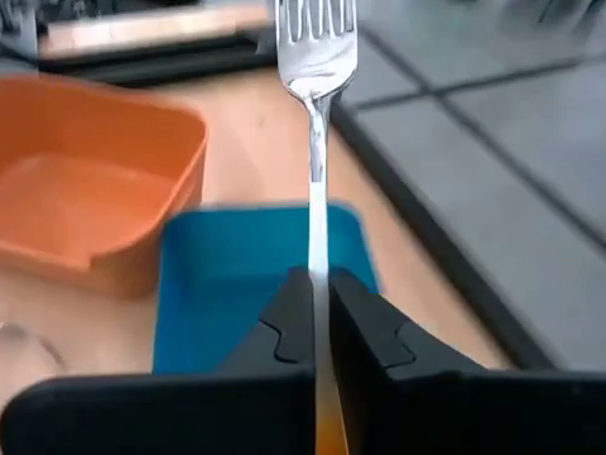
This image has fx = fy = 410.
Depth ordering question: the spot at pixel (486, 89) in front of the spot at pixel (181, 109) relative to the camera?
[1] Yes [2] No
2
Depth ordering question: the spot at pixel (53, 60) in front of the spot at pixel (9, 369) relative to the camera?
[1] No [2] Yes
1
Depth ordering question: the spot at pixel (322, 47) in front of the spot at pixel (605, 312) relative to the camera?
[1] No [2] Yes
2
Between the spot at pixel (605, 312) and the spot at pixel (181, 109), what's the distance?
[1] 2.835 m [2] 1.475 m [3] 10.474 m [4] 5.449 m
2
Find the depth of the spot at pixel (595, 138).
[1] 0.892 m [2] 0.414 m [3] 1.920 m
3
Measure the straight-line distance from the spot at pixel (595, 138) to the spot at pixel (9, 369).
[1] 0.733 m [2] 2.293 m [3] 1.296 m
2
